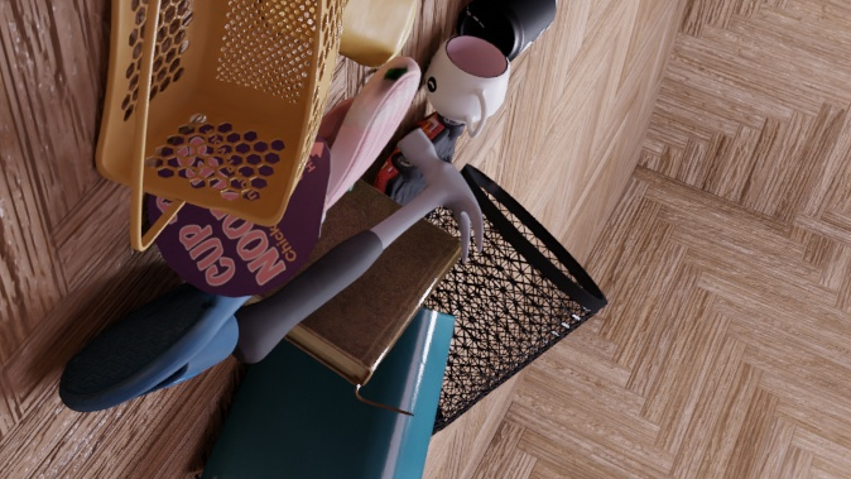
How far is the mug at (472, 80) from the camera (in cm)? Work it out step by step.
Opposite edges: (490, 42), (445, 121)
True size ~ 9.7 cm
Apparent size = sqrt((490 - 445)**2 + (121 - 42)**2) = 91 px
Focal length ~ 1160 px
Depth = focal length * true size / apparent size = 1160 * 9.7 / 91 = 123.6 cm
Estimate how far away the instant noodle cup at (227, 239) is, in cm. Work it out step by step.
Opposite edges: (155, 244), (330, 159)
True size ~ 14.0 cm
Apparent size = sqrt((330 - 155)**2 + (244 - 159)**2) = 195 px
Depth = focal length * true size / apparent size = 1160 * 14.0 / 195 = 83.3 cm
